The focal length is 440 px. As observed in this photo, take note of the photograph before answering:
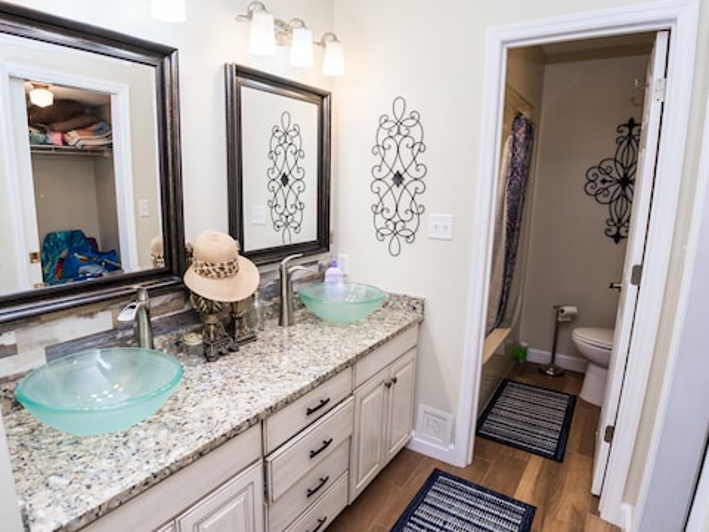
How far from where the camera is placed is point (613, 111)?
3.45 meters

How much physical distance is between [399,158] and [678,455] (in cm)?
160

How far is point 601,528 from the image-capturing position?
6.80ft

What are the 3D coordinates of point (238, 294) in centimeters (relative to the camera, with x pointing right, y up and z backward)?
(-42, -10, -156)

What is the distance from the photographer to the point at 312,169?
7.52 ft

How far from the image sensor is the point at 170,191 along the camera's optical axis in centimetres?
154

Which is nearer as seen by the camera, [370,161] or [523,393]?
[370,161]

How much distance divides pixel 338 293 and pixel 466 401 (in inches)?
33.4

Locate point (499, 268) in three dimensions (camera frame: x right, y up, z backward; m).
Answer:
(0.98, -0.02, -3.16)

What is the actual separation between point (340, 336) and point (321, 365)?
332 millimetres

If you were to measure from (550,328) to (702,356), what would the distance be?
2.81 metres

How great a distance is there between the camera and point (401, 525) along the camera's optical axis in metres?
1.96

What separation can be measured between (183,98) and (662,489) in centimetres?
195

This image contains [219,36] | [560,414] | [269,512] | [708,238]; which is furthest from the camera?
[560,414]

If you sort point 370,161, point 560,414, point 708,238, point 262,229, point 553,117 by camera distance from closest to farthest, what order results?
point 708,238 < point 262,229 < point 370,161 < point 560,414 < point 553,117

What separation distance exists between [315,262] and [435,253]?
2.08 feet

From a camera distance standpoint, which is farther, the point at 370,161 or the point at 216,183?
the point at 370,161

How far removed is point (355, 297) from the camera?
238 centimetres

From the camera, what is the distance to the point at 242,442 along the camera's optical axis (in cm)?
124

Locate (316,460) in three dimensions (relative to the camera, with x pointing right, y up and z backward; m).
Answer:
(-0.14, -0.70, -1.60)

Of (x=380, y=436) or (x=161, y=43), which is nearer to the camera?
(x=161, y=43)

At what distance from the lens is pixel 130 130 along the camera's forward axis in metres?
1.40

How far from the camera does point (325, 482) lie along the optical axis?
1.71 m
